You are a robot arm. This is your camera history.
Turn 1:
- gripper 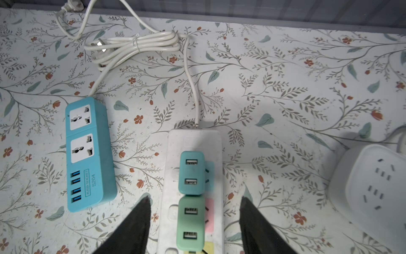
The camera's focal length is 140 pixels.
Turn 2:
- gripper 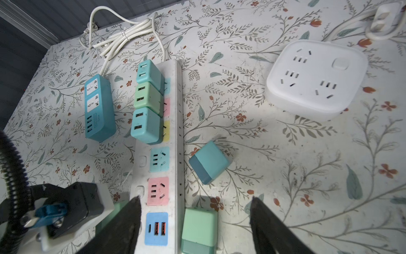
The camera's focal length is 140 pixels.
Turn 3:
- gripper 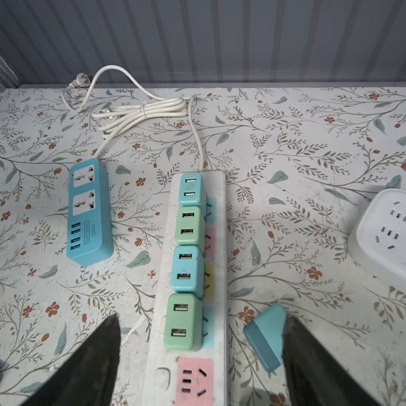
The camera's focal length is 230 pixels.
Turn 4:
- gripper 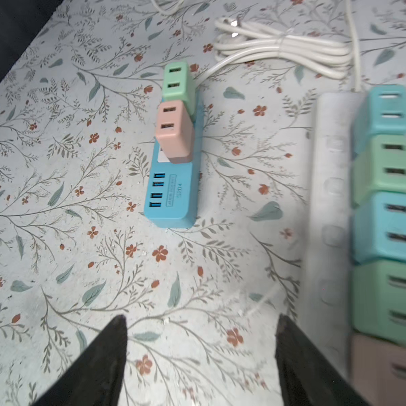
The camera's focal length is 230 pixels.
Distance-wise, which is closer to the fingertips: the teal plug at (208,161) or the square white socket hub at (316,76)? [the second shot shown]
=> I'd say the teal plug.
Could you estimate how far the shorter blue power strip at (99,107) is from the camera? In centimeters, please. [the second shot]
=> Roughly 30.7 cm from the viewpoint.
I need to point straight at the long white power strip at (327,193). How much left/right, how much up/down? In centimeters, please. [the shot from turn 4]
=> It needs 11.4 cm right and 0.0 cm up.
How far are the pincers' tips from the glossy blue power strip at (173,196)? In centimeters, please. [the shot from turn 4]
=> It measures 15.2 cm.
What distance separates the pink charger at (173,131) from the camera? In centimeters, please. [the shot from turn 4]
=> It's about 20.6 cm away.
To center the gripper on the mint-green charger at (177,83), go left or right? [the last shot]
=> Left!
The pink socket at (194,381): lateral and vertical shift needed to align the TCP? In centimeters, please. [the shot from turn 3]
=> Correction is 0.5 cm left and 14.6 cm down.
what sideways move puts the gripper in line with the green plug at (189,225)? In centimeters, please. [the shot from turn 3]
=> About 1.0 cm left, I think.
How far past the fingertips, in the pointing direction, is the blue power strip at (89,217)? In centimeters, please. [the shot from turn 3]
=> Approx. 21.2 cm.
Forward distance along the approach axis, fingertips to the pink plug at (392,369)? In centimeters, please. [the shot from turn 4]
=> That'd be 0.6 cm.
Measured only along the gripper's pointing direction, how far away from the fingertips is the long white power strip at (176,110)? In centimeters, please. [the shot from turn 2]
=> Around 16.4 cm forward.
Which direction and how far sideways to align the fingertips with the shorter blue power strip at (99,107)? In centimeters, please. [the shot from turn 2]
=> For the shorter blue power strip at (99,107): 20.2 cm left.
